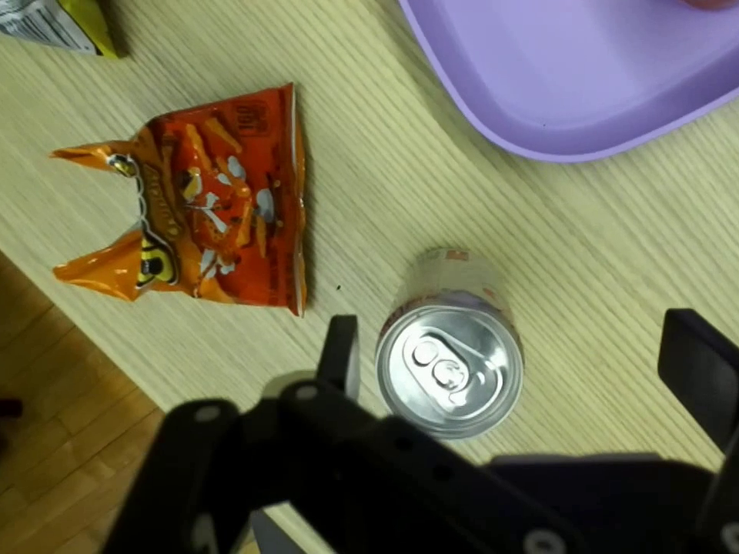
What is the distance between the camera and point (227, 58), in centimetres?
29.9

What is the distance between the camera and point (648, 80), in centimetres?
26.5

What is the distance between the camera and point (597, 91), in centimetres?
27.1

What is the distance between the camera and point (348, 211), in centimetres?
30.6

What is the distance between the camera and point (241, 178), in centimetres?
27.4

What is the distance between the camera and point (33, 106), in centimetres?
32.4

